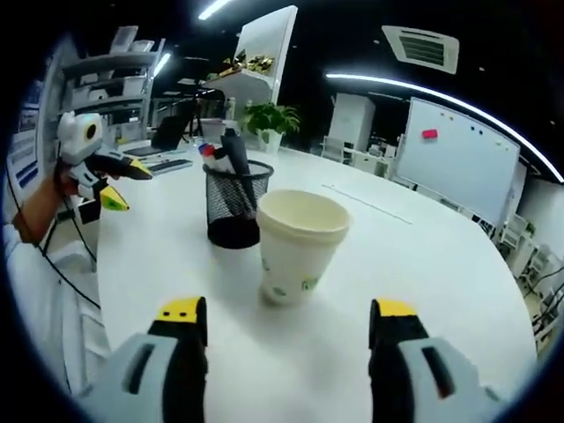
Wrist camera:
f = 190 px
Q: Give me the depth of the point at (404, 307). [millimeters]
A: about 79 mm
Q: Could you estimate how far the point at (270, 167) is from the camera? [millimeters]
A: about 239 mm
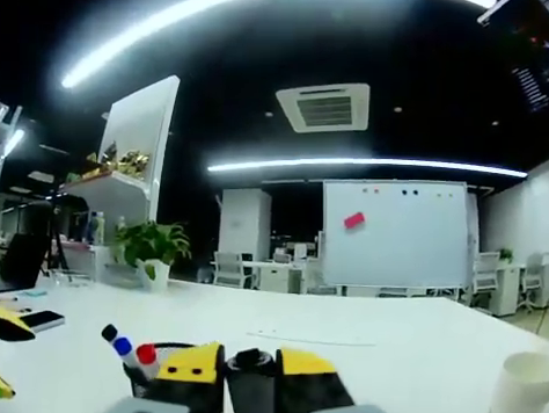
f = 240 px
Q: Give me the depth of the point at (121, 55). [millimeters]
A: about 1760 mm
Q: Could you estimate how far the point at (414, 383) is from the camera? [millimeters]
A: about 250 mm
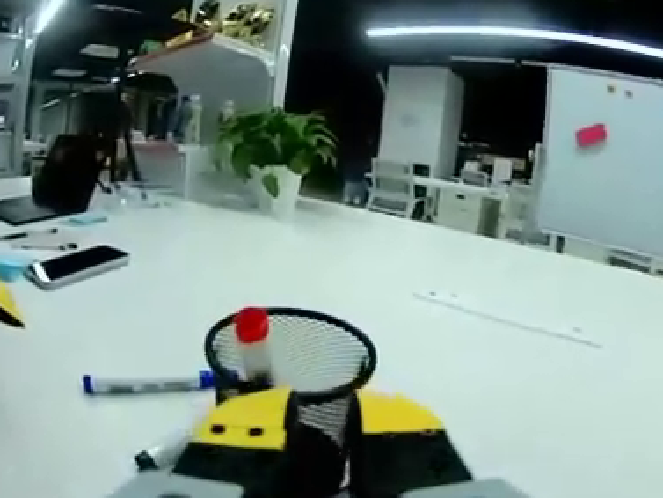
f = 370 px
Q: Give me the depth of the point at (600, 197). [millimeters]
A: about 991 mm
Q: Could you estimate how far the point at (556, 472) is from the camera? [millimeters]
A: about 198 mm
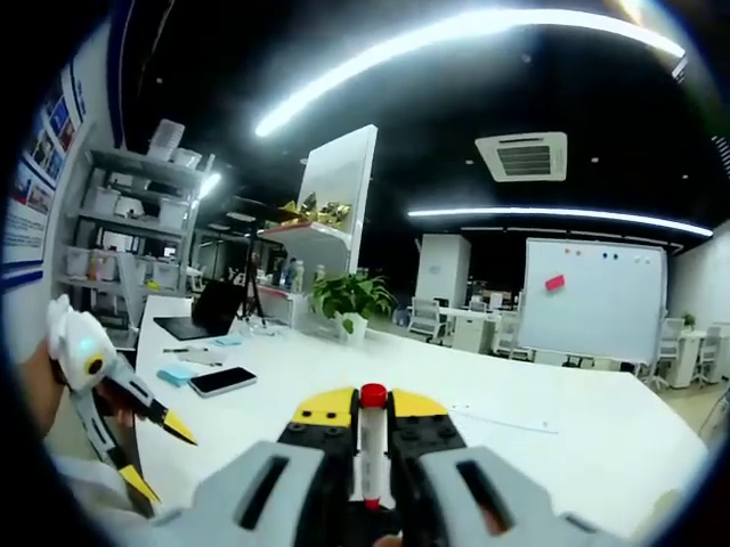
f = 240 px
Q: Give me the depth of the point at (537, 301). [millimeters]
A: about 1048 mm
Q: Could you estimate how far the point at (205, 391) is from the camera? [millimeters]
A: about 347 mm
